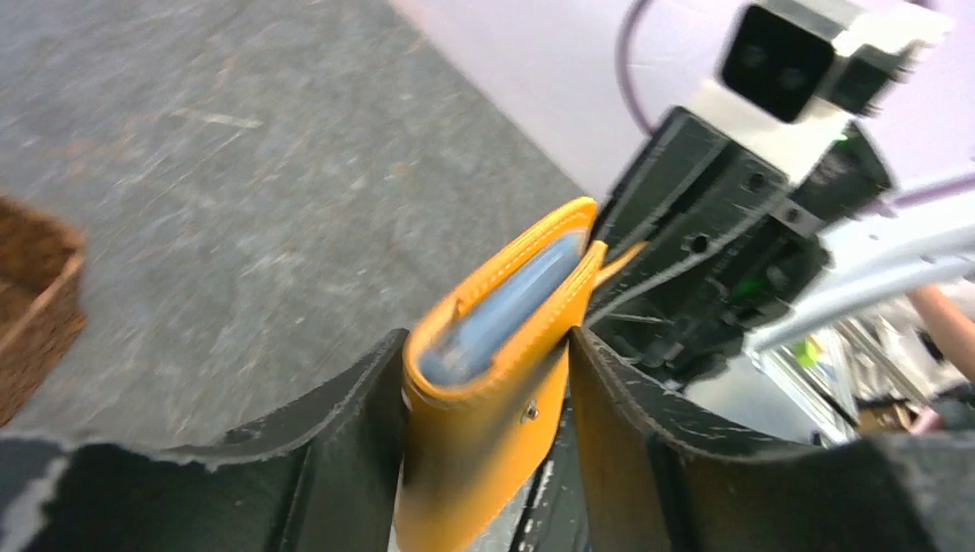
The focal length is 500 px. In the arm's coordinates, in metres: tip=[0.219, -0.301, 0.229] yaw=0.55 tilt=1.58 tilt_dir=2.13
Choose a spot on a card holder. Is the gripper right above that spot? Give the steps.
Card holder: pixel (482, 424)
Going straight down, the gripper lands at: (286, 510)
Error right in the image ≈ -0.006 m (as if seen from straight overhead; perspective puts the point's pixel right of the landing spot)
Error up in the image ≈ -0.031 m (as if seen from straight overhead; perspective puts the point's pixel above the landing spot)
Image right, in the arm's axes = (cos(yaw), sin(yaw)) = (cos(0.55), sin(0.55)) = (0.853, 0.523)
Image up, in the arm's axes = (-sin(yaw), cos(yaw)) = (-0.523, 0.853)
Move = error right × image right + error up × image up = -0.006 × (0.853, 0.523) + (-0.031) × (-0.523, 0.853) = (0.011, -0.030) m
Target = tip + move = (0.219, -0.301) + (0.011, -0.030) = (0.230, -0.331) m
Length of the move = √(0.011² + (-0.030)²) = 0.032 m
Lined up (within 0.02 m)? 0.032 ≥ 0.02, so no
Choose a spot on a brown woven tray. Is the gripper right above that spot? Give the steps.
Brown woven tray: pixel (41, 247)
Going straight down, the gripper lands at: (286, 510)
Error right in the image ≈ -0.154 m
Error up in the image ≈ 0.082 m
Image right, in the arm's axes = (cos(yaw), sin(yaw)) = (cos(0.55), sin(0.55)) = (0.853, 0.523)
Image up, in the arm's axes = (-sin(yaw), cos(yaw)) = (-0.523, 0.853)
Move = error right × image right + error up × image up = -0.154 × (0.853, 0.523) + 0.082 × (-0.523, 0.853) = (-0.174, -0.011) m
Target = tip + move = (0.219, -0.301) + (-0.174, -0.011) = (0.045, -0.312) m
Length of the move = √((-0.174)² + (-0.011)²) = 0.174 m
Lined up (within 0.02 m)? 0.174 ≥ 0.02, so no
